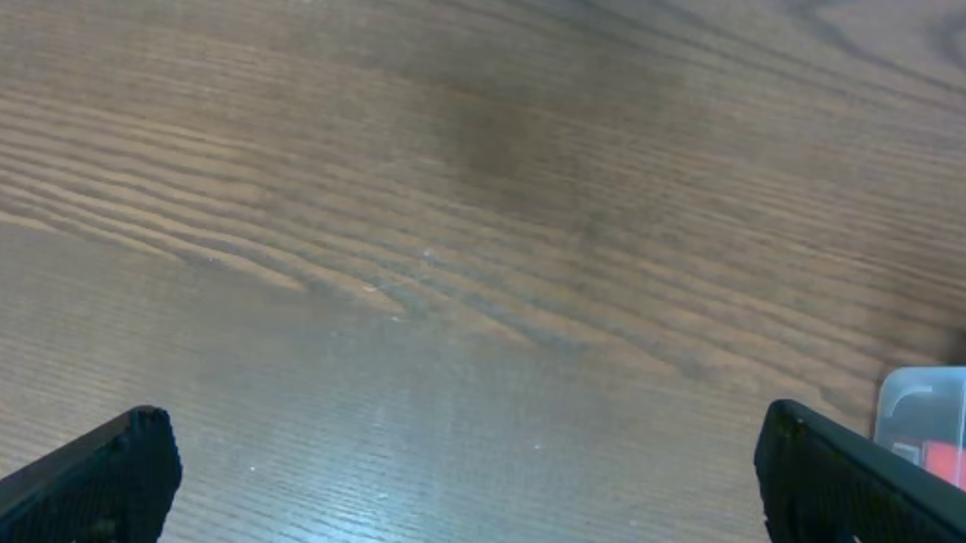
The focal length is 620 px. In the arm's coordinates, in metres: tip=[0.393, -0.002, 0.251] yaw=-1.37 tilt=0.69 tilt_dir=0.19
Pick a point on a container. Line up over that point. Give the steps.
Container: at (963, 415)
Spot straight below the gripper: (441, 383)
Offset right in the picture ~ 0.254 m
Offset up in the picture ~ -0.011 m
Picture right, in the arm's axes = (cos(yaw), sin(yaw)) = (cos(-1.37), sin(-1.37)) = (0.199, -0.980)
Picture up, in the arm's axes = (-sin(yaw), cos(yaw)) = (0.980, 0.199)
Move = offset right * picture right + offset up * picture up = 0.254 * (0.199, -0.980) + (-0.011) * (0.980, 0.199) = (0.040, -0.251) m
Goal = tip + move = (0.393, -0.002) + (0.040, -0.251) = (0.433, -0.253) m
Distance to move = sqrt(0.040**2 + (-0.251)**2) = 0.254 m
Already lined up (within 0.02 m)? 0.254 >= 0.02, so no
